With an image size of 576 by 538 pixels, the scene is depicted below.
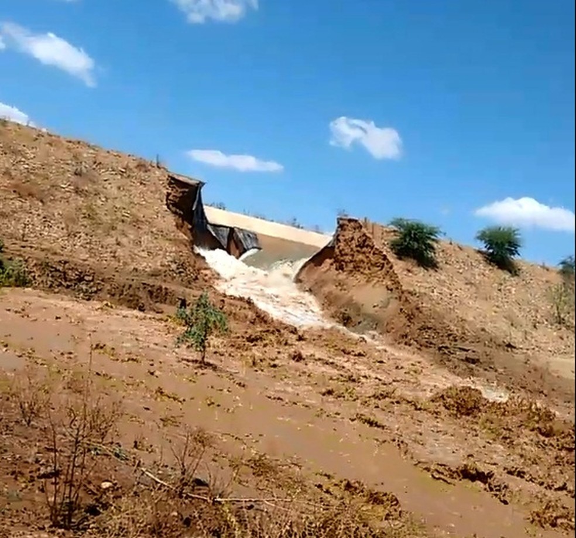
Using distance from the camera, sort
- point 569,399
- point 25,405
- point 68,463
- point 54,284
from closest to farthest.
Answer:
point 569,399
point 68,463
point 25,405
point 54,284

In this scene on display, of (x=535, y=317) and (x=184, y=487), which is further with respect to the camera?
(x=535, y=317)

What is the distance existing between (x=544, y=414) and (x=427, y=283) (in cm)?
1311

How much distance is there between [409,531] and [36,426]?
2.29 metres

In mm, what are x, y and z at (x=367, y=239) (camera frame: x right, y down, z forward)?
(2162, -784, 20953)

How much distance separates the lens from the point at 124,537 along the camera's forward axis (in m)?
3.36

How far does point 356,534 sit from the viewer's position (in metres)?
4.02

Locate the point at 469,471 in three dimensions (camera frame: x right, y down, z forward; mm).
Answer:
(1665, 1859, 7117)

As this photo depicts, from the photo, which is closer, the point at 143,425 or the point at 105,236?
the point at 143,425

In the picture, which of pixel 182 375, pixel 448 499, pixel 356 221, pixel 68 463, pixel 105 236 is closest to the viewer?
pixel 68 463

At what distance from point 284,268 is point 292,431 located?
1413cm

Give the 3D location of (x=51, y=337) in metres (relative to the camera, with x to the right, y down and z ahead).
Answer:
(-2.05, 0.60, 6.73)

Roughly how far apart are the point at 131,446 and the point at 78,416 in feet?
1.21

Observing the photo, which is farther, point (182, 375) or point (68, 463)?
point (182, 375)

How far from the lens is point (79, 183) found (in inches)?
520

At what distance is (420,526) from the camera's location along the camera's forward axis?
4.89 meters

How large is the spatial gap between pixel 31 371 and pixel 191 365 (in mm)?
3786

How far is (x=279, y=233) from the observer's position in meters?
25.9

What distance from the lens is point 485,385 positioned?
1268 centimetres

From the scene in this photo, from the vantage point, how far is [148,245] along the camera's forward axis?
53.9 ft

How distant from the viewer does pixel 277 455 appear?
616 centimetres

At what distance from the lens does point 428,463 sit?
292 inches

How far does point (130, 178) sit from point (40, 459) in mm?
14284
